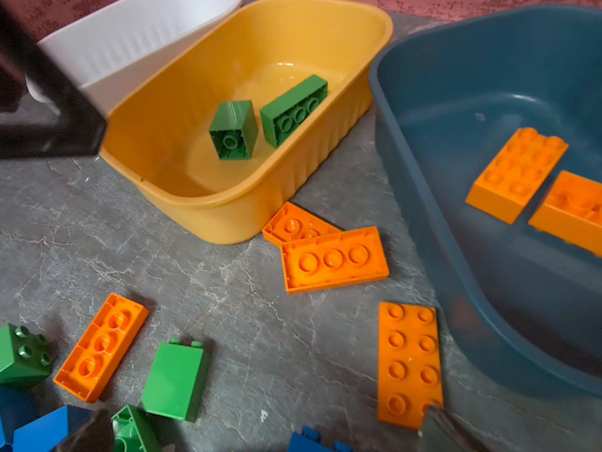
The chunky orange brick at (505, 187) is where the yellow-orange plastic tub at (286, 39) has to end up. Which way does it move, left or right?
right
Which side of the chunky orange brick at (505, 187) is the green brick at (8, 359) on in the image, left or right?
left
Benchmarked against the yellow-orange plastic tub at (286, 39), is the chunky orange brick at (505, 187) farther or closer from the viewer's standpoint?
closer
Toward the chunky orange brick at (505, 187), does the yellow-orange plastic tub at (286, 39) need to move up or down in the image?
down
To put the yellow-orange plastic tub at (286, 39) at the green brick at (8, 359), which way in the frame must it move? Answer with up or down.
down
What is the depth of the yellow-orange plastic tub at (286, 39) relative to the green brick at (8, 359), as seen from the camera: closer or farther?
farther
